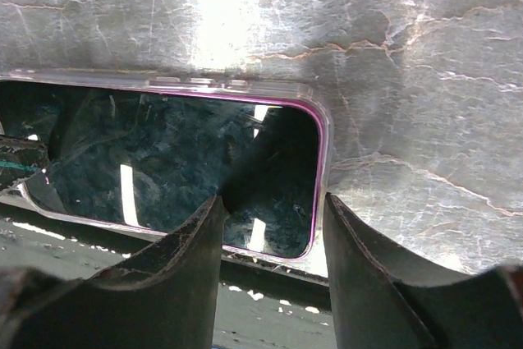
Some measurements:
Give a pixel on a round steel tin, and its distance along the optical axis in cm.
no round steel tin in this image
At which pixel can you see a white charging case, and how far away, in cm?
not in view
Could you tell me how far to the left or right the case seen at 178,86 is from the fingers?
left by 3.6 cm
